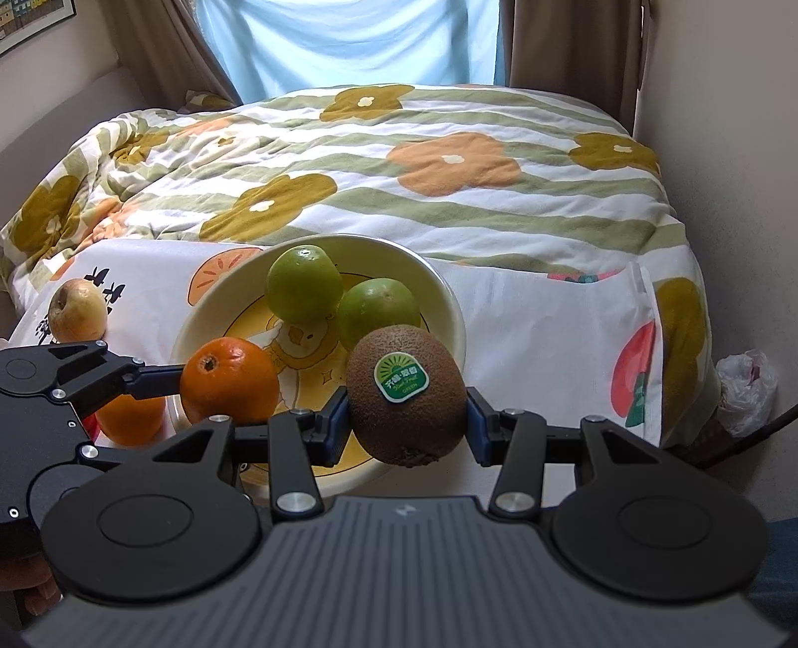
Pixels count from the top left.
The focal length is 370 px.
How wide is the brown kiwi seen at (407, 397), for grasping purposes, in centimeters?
Somewhere near 4.0cm.
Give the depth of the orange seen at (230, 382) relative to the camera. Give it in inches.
The orange seen at (230, 382) sits about 6.5in away.
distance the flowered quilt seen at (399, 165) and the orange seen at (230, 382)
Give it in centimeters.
I get 67.7cm.
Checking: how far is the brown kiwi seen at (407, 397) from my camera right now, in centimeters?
Roughly 11.8cm from the viewpoint.
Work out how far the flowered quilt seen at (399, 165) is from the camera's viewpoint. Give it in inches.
Around 29.4in.
